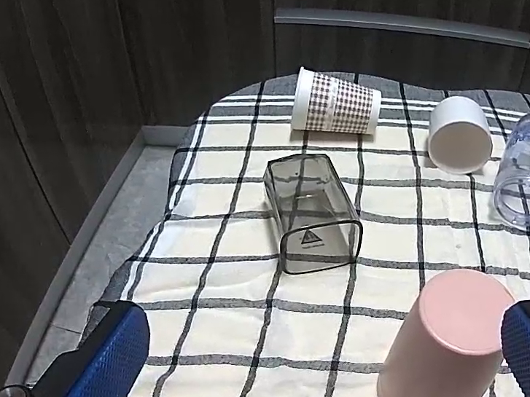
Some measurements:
**Question:** The arm nudges the pink cup seen at (x=441, y=365) directly toward the patterned paper cup seen at (x=328, y=105). In which image direction does the pink cup seen at (x=441, y=365) move, right or left?
(a) left
(b) right
**Answer:** (a)

**Question:** Which has fewer pixel columns between it and the image's left edge: the white cup seen at (x=458, y=135) or the patterned paper cup seen at (x=328, y=105)?
(a) the white cup
(b) the patterned paper cup
**Answer:** (b)

**Question:** If a grayscale depth render shows close things white and distant things black, which would be whiter, the pink cup seen at (x=441, y=365) or the white cup seen at (x=458, y=135)?
(a) the white cup
(b) the pink cup
**Answer:** (b)

**Question:** If you read the photo like a line of Hebrew text, does the white cup seen at (x=458, y=135) come before or after the middle?
(a) before
(b) after
**Answer:** (a)

**Question:** Does the pink cup seen at (x=441, y=365) appear somewhere other than left of the photo's centre?
(a) no
(b) yes
**Answer:** (b)

